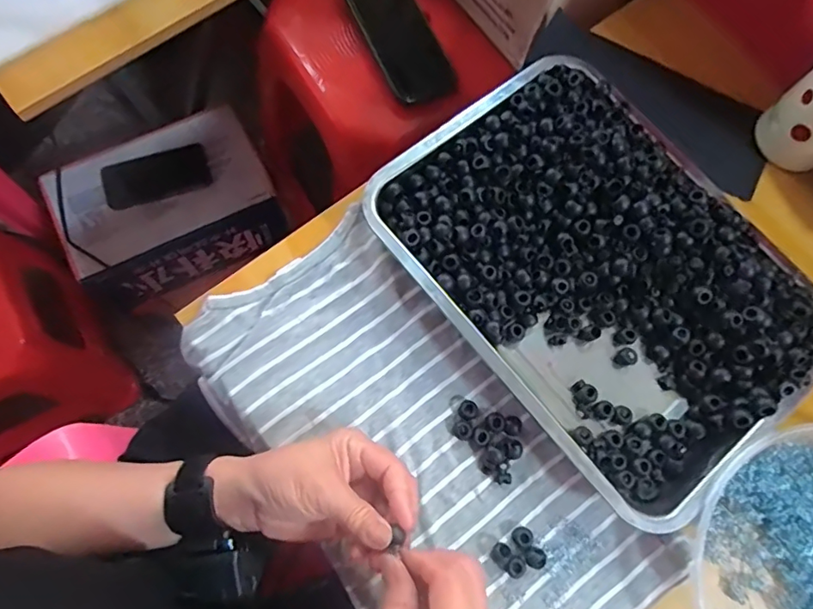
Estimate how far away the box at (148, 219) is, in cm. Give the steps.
Edge pixels: (64, 251), (265, 170)
Physical size ≈ 36.6 cm
Size in the image = √((265 - 64)² + (251 - 170)²) = 217 px
Focal length ≈ 520 px
Distance from the camera = focal length × physical size / size in the image = 520 × 36.6 / 217 = 87.7 cm
